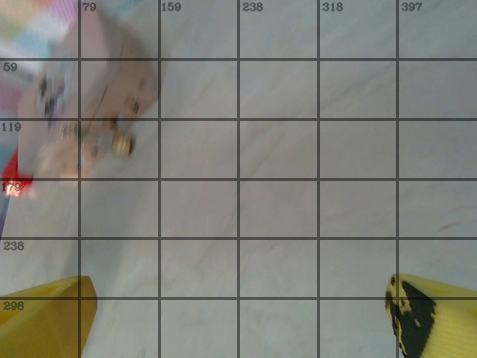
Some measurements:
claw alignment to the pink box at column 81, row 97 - 207 mm to the left, 0 mm up.
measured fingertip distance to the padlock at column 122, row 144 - 386 mm.
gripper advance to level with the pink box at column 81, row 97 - 327 mm.
